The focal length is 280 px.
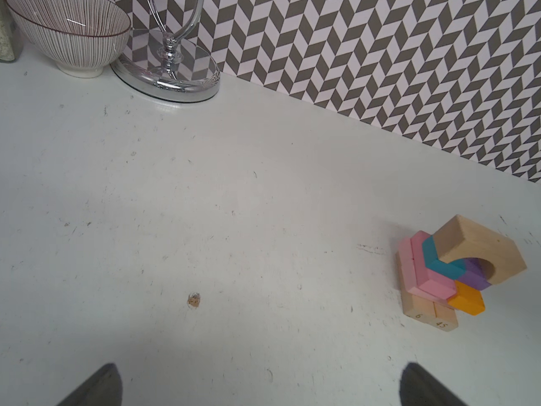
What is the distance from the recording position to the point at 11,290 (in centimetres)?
17.0

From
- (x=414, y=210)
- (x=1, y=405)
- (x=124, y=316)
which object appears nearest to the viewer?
(x=1, y=405)

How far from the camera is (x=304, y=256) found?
0.923 feet

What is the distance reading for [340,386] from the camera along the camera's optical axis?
211 millimetres

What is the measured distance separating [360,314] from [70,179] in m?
0.284

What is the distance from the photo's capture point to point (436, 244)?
0.275 metres

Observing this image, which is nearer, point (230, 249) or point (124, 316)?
point (124, 316)

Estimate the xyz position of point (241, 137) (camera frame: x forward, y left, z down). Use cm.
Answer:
(37.4, 3.7, -7.9)

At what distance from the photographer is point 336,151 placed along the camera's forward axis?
44.2cm

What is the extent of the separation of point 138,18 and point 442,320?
0.554 m

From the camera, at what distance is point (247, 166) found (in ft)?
1.111

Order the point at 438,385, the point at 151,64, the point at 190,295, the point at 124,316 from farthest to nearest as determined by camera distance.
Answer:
the point at 151,64 > the point at 190,295 > the point at 124,316 > the point at 438,385

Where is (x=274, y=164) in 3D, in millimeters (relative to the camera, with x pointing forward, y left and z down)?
(361, -6, -44)

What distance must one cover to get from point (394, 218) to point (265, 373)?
0.869 feet

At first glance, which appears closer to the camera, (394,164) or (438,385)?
(438,385)

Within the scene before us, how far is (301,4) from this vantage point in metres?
0.433

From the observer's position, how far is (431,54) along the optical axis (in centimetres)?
48.8

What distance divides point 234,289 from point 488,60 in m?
0.556

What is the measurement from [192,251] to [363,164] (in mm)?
312

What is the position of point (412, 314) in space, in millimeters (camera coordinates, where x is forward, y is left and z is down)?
(278, -136, 102)

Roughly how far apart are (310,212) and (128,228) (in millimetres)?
193

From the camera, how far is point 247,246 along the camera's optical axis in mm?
263

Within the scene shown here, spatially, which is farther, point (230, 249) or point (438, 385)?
point (230, 249)
